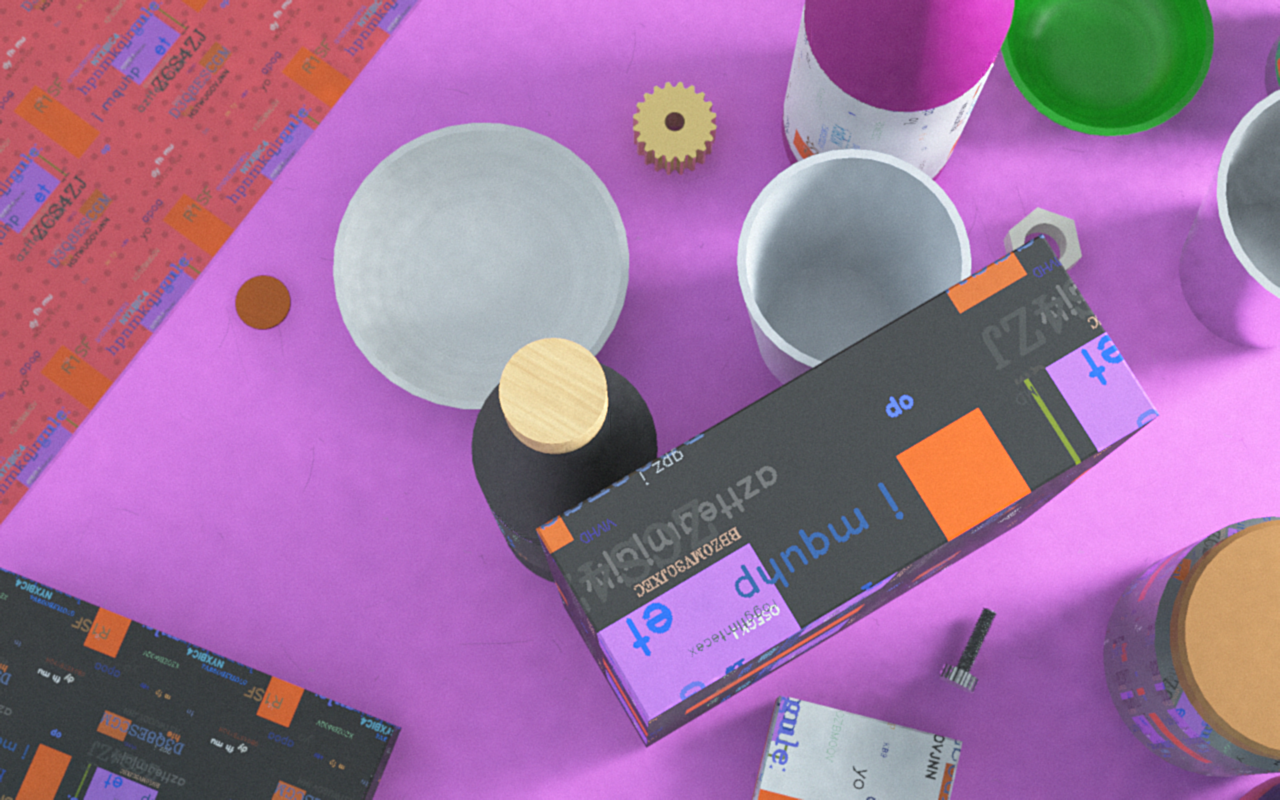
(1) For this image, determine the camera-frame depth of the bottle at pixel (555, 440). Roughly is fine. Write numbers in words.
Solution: Twenty-four inches
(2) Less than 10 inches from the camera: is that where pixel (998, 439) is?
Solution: Nope
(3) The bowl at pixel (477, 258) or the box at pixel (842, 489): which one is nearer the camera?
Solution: The box
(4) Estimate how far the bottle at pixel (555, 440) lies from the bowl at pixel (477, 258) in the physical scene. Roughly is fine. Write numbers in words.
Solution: Ten inches
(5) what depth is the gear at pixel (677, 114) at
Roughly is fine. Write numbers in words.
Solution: Thirty-three inches
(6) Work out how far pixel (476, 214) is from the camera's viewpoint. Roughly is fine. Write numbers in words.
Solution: Thirty-three inches
